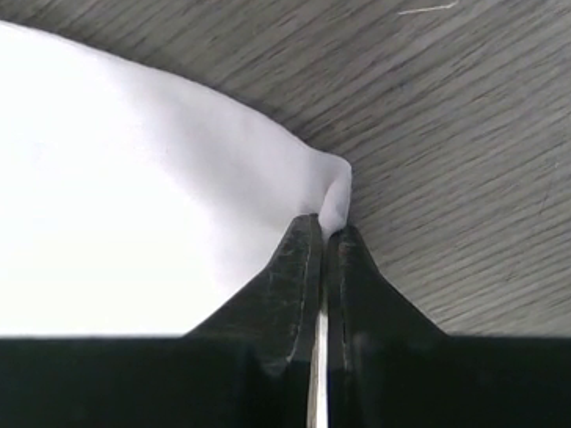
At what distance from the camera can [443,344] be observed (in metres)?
0.04

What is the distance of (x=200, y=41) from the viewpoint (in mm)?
139

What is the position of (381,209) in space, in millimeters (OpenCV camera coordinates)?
(23, -1, 146)

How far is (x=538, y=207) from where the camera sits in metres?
0.14

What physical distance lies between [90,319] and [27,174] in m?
0.04

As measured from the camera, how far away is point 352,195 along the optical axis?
146 mm

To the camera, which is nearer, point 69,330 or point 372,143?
point 372,143

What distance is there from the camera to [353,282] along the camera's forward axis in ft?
0.34

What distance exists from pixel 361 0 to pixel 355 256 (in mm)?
55

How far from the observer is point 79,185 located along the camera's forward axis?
0.502ft

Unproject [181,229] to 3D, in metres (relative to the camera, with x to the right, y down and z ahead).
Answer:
(-0.025, 0.004, 0.152)

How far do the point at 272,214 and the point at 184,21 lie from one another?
4.9 centimetres

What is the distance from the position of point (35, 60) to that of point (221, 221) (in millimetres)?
56

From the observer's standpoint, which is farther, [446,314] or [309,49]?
[446,314]

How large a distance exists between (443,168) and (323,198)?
0.03 metres

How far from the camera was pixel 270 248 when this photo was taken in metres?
0.15

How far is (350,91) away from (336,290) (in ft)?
0.17

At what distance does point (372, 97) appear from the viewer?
13.6 cm

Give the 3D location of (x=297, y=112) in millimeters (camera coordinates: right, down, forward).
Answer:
(3, -24, 141)

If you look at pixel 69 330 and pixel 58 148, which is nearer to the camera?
pixel 58 148

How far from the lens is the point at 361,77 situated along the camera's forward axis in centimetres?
13.4
